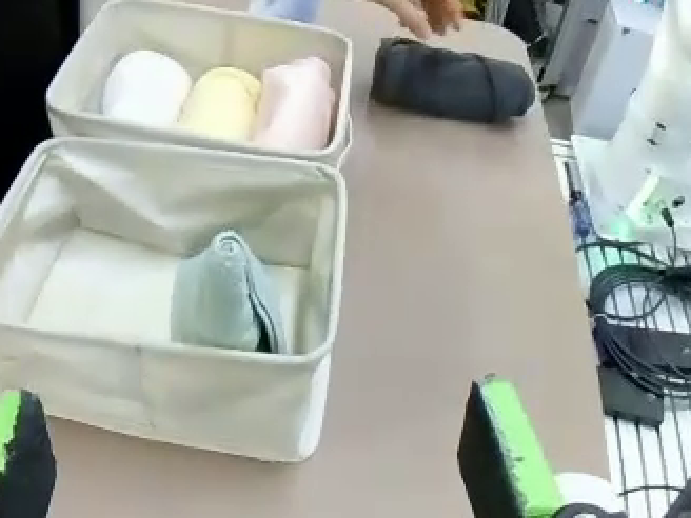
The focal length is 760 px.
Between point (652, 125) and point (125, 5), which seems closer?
point (125, 5)

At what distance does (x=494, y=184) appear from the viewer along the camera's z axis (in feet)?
2.951

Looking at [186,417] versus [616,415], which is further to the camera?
[616,415]

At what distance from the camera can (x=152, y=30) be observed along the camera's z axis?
819mm

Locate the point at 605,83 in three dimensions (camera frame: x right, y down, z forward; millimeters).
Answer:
(820, -527, 2240)

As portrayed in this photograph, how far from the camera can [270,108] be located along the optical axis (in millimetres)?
767

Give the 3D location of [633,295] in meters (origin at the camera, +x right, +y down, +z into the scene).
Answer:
(0.404, 0.056, 1.019)

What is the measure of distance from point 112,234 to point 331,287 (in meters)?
0.261

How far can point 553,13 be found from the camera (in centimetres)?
259.1

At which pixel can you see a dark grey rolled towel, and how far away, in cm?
[451, 78], 93.6 cm

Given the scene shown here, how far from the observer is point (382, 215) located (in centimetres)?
82.7

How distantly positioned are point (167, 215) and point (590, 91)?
1.923 meters

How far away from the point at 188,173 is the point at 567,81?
2.197 m

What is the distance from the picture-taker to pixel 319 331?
576 mm

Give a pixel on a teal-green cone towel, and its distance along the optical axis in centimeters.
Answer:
(224, 295), 50.5 centimeters

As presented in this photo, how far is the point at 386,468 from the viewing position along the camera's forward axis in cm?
62.1

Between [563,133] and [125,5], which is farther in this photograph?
[563,133]

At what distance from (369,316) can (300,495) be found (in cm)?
20.1

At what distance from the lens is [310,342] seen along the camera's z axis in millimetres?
581
